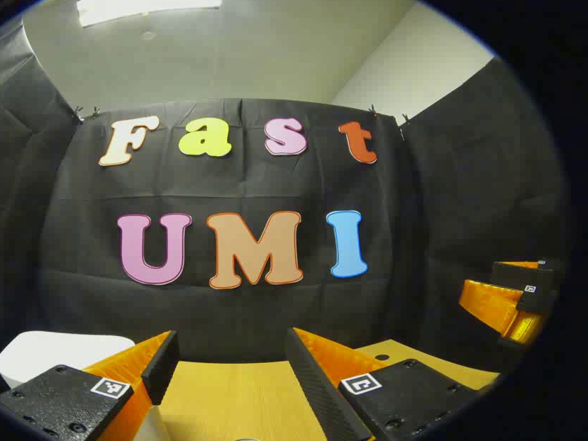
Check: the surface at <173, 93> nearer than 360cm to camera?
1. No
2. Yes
2
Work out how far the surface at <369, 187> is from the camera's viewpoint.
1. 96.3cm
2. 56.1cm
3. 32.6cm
1
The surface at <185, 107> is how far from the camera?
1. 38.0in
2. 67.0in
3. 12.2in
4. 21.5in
1
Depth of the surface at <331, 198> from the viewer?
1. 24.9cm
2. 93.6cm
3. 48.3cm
2
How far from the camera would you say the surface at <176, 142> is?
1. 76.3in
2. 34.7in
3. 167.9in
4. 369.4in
2
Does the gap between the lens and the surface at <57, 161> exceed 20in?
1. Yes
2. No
1
